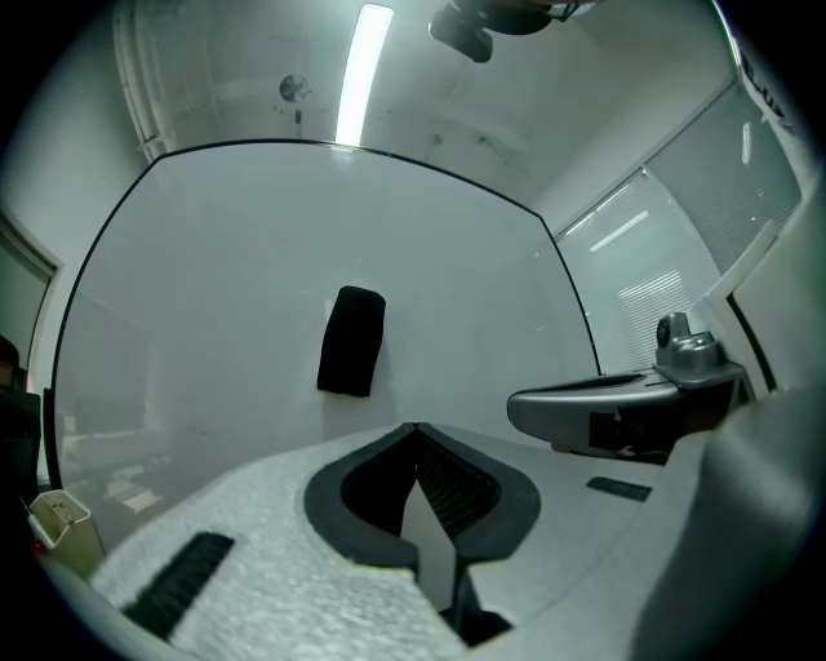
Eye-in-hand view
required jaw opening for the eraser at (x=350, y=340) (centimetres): 5.9
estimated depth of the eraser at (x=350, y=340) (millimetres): 193
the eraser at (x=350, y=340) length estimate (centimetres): 11.3
